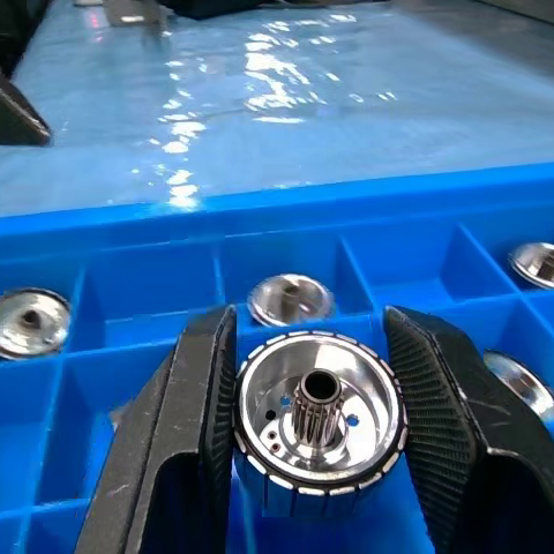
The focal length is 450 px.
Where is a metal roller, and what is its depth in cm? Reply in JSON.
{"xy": [317, 425], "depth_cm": 8.1}
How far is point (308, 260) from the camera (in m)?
0.18
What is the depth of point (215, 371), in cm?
7.6
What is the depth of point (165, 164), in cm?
31.2
